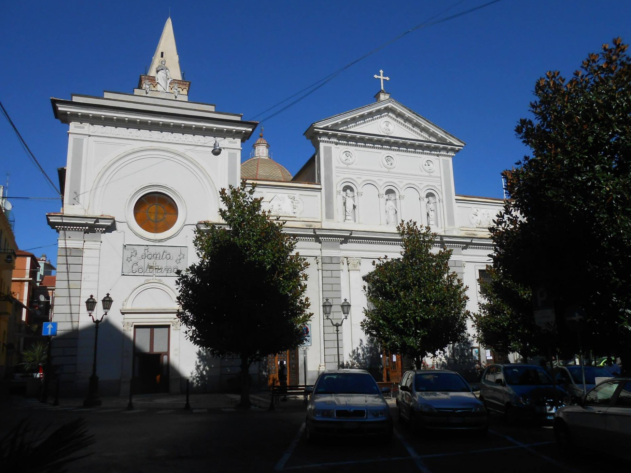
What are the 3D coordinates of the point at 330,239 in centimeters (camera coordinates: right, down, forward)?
(82, 15, 2896)

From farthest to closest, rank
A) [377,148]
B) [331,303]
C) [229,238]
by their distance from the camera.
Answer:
1. [377,148]
2. [331,303]
3. [229,238]

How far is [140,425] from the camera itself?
13.7 metres

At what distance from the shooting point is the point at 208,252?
66.6ft

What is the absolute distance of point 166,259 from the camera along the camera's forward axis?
2575 centimetres

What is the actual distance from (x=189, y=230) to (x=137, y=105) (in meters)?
6.74

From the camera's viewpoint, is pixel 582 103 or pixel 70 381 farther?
pixel 70 381

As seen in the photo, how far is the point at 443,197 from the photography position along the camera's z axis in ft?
105

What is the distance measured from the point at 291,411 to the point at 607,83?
43.6 ft

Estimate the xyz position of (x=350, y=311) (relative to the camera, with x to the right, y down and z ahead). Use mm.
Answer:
(1839, 3987, 28530)

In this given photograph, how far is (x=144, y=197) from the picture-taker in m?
26.3

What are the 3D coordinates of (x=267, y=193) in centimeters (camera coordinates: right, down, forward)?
(-254, -229, 2855)

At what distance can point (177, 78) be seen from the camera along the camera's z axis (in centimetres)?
2954

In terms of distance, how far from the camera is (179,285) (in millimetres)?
25531

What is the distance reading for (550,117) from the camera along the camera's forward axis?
12330 millimetres

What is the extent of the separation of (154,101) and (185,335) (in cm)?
1187

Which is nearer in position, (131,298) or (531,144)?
(531,144)

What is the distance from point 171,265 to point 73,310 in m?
4.60

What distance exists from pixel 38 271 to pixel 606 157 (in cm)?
6859

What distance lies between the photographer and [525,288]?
1491 centimetres

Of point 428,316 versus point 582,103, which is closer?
point 582,103

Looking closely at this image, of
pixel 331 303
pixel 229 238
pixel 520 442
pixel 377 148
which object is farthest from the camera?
pixel 377 148

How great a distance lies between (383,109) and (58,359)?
21.1 metres
